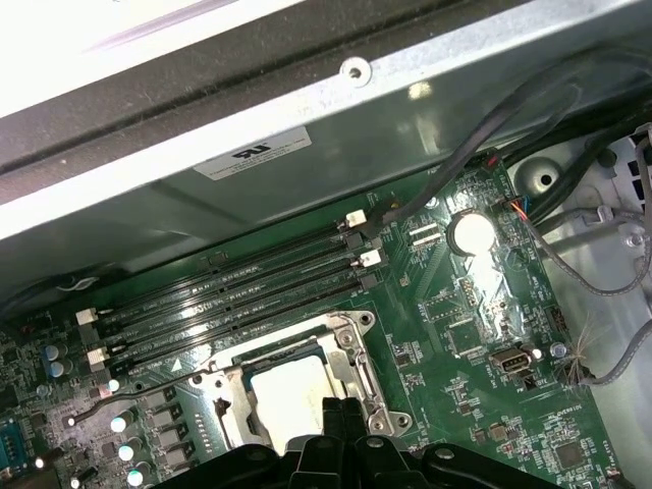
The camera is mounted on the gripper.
Question: Verify: point [390, 458] has smaller depth from the camera than the cover located at [351, 351].
a. No
b. Yes
Answer: b

Question: What is the distance between the camera and the cpu located at [290, 400]?
a. 9.8 centimetres
b. 20.1 centimetres
Answer: b

Question: Compare the depth of point [344, 282] and point [148, 122]. Which is farther?
a. point [148, 122]
b. point [344, 282]
Answer: b

Question: I need to know: is point [368, 286] over 30 centimetres from the camera?
a. Yes
b. No
Answer: b

Question: What's the z-distance of point [546, 343] from the camera?
a. 12.3 centimetres
b. 20.6 centimetres
Answer: b

